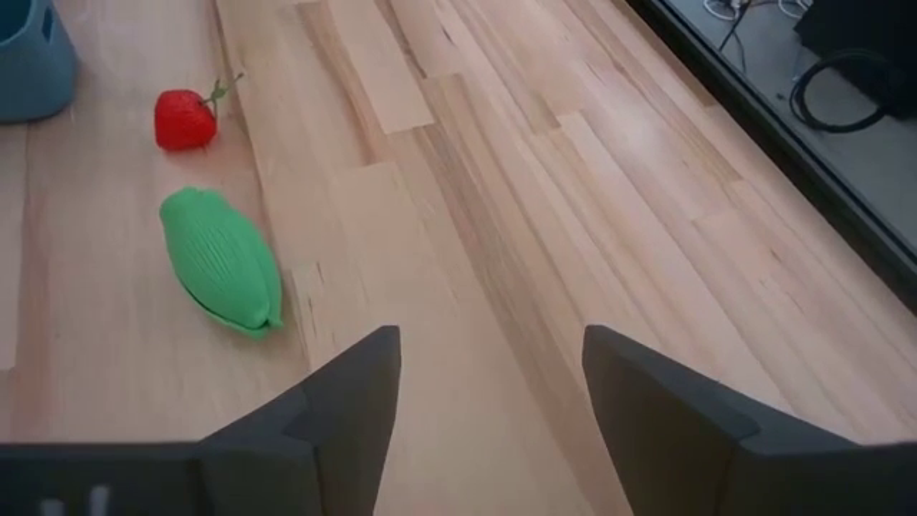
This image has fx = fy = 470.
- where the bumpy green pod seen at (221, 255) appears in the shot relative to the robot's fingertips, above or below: above
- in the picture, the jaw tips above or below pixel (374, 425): above
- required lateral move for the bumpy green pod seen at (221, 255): left
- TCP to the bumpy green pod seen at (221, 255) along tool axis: 0.13 metres
